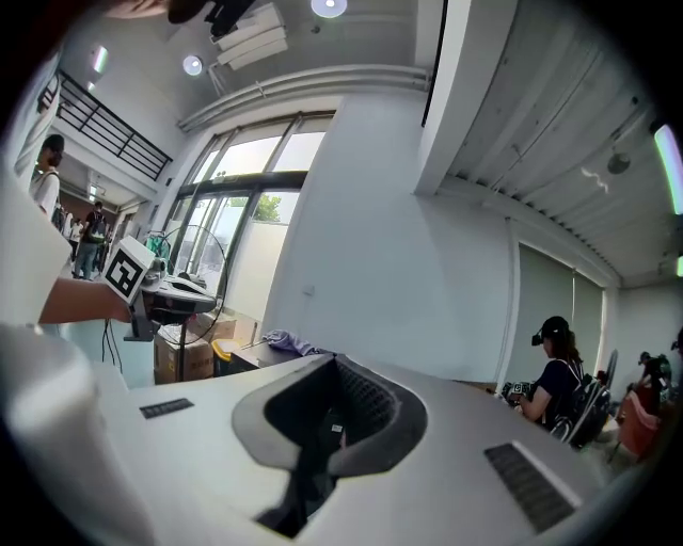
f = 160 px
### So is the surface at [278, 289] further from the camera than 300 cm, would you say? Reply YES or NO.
NO

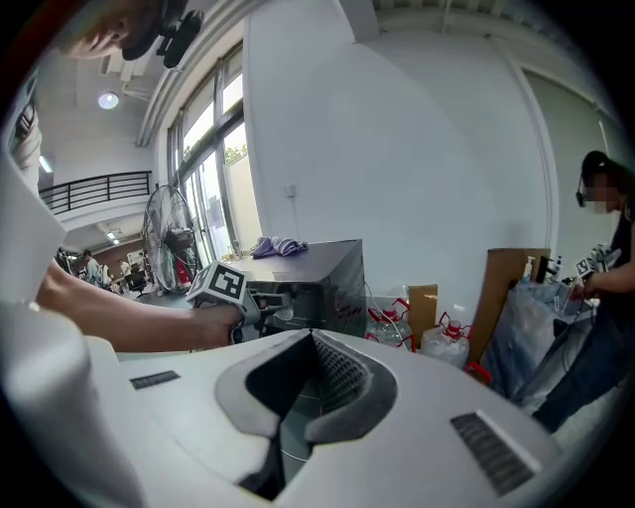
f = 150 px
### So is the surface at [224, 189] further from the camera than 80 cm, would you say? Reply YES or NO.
YES

